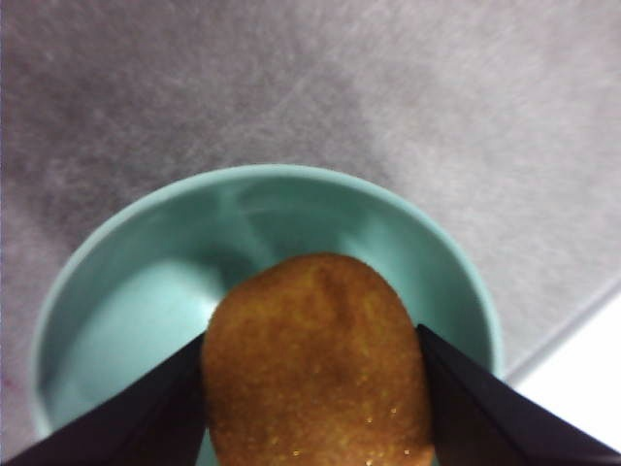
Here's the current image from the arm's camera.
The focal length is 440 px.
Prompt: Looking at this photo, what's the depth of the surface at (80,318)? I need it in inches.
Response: about 5.7 inches

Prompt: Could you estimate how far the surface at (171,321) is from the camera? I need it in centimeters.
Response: about 15.8 centimeters

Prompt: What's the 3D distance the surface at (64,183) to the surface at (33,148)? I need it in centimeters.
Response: about 1.5 centimeters

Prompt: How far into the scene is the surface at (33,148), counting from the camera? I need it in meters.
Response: about 0.151 meters

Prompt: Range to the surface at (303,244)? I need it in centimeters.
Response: about 16.0 centimeters

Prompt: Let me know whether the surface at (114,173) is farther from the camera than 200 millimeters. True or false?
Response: false

